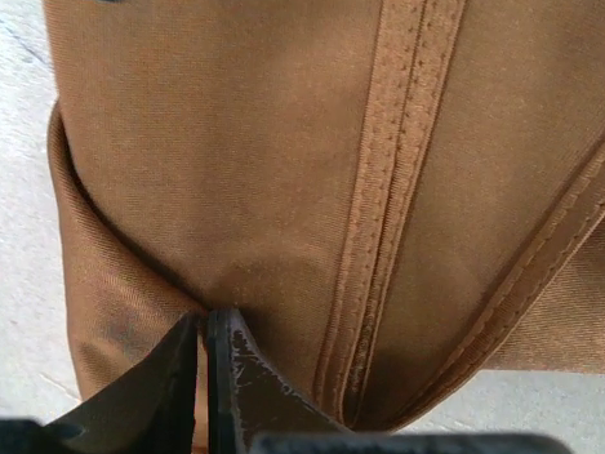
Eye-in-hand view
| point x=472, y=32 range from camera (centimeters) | 11.6 |
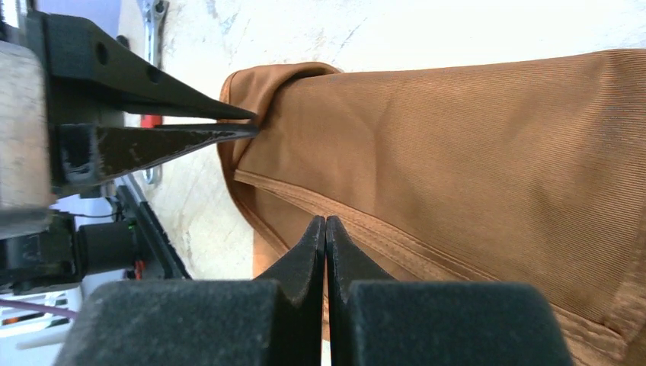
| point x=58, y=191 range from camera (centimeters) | 11.5 |
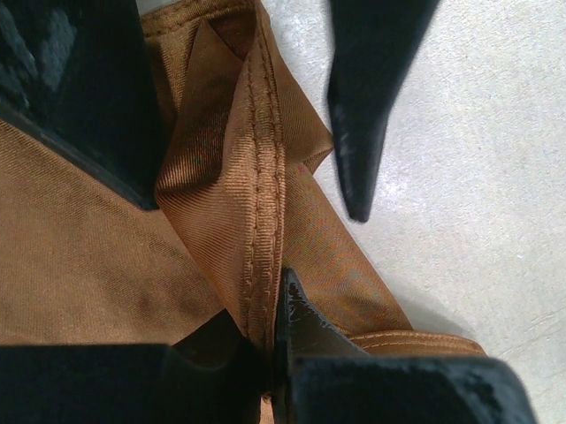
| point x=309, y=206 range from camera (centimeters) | 14.3 |
